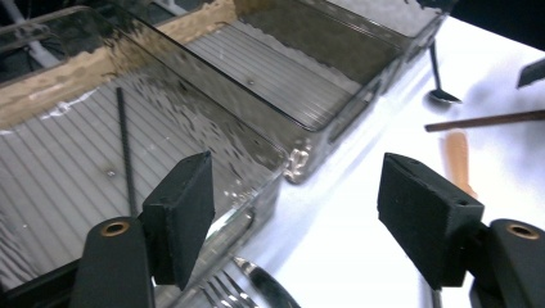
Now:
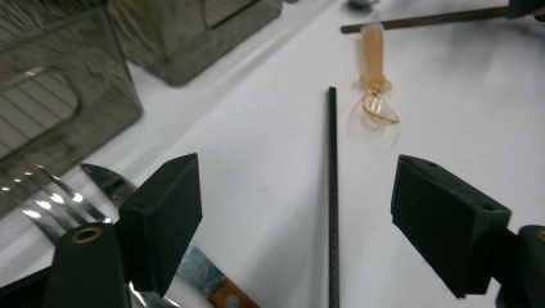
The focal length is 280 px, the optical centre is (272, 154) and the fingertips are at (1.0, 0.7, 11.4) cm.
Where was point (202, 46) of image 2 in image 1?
[320, 154]
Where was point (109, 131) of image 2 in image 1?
[255, 230]
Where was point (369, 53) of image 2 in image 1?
[455, 159]
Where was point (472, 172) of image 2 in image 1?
out of view
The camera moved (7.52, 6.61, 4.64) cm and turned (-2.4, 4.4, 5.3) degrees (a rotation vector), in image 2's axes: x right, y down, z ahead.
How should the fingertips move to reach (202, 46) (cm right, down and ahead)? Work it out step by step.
Same point in image 1: (320, 154)
Lens distortion: small
Without the rotation = (320, 154) rotated by (2.4, -4.4, -5.3) degrees = (297, 139)
Disparity in x = 297 - 202 = 95 px
Pixels from centre = 297 - 272 = 25 px
Depth = (focal length · move right - pixels from centre · move ahead) / disparity = (280 · 7.52 - 25 · 4.64) / 95 = (2105.6 - 116) / 95 = 1989.6 / 95 = 20.9 cm
Right of the camera = (x - centre x) · depth / focal length = (202 - 272) · 20.9 / 280 = -5.2 cm
Down from the camera = (y - centre y) · depth / focal length = (46 - 154) · 20.9 / 280 = -8.1 cm
From the fingertips = (right, down, depth) - fingertips = (-5.2, -8.1, 20.9) - (1.0, 0.7, 11.4) = (-6.2, -8.8, 9.5) cm
Would the fingertips close on that exact spot? no
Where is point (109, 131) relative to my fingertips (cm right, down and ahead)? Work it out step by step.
Same point in image 1: (255, 230)
Lens distortion: small
Without the rotation = (255, 230) rotated by (2.4, -4.4, -5.3) degrees = (240, 220)
Disparity in x = 240 - 109 = 131 px
Pixels from centre = 240 - 272 = -32 px
Depth = (focal length · move right - pixels from centre · move ahead) / disparity = (280 · 7.52 - (-32) · 4.64) / 131 = (2105.6 - (-148.48)) / 131 = 2254.08 / 131 = 17.2 cm
Right of the camera = (x - centre x) · depth / focal length = (109 - 272) · 17.2 / 280 = -10.0 cm
Down from the camera = (y - centre y) · depth / focal length = (131 - 154) · 17.2 / 280 = -1.4 cm
From the fingertips = (right, down, depth) - fingertips = (-10.0, -1.4, 17.2) - (1.0, 0.7, 11.4) = (-11.0, -2.1, 5.8) cm
Would the fingertips close on that exact spot? no
